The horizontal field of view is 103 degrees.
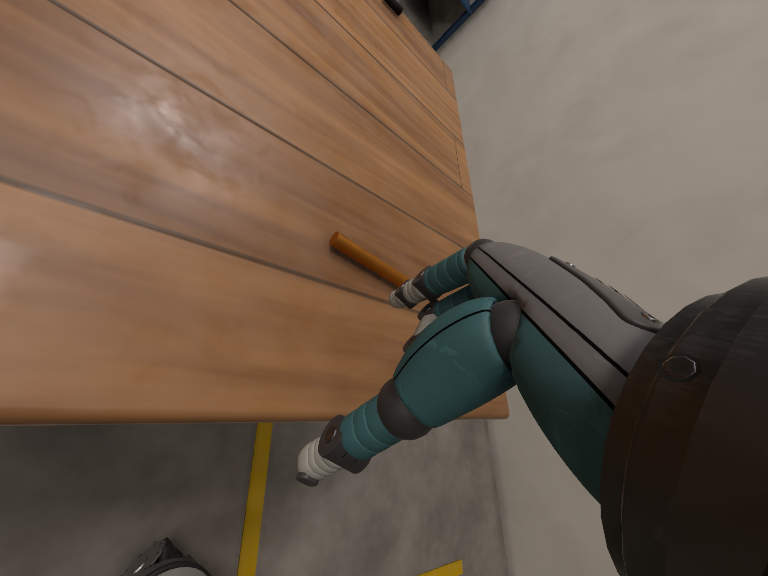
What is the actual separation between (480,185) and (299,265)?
2433 millimetres

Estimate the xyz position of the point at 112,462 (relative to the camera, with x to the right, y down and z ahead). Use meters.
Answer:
(-0.660, 0.424, 0.751)

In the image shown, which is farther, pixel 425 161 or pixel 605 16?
pixel 605 16

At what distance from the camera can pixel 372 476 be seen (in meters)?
1.230

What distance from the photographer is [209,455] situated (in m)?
0.887

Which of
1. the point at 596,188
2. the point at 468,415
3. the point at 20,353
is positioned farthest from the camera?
the point at 596,188

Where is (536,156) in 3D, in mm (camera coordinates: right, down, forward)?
(1050, -905, 2125)

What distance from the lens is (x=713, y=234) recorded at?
136.9cm

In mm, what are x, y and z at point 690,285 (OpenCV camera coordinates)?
(1370, -11, 1380)

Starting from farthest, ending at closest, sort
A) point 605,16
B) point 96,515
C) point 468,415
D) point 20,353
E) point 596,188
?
point 605,16 > point 596,188 > point 96,515 > point 468,415 > point 20,353

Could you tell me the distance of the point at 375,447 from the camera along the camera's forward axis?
0.095m

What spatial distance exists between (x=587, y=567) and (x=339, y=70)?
206.9 cm

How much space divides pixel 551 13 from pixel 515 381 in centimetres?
335.4

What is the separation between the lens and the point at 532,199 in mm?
2062

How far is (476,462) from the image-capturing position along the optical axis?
1701mm

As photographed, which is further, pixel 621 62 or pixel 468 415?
pixel 621 62

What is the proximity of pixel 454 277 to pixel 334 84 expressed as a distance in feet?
1.268

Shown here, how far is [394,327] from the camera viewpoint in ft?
1.104

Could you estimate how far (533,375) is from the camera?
6.2cm

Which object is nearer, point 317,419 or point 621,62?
point 317,419

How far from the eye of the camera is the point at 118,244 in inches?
7.48

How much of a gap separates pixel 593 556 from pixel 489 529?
0.452 metres

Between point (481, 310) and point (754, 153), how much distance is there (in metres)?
2.110
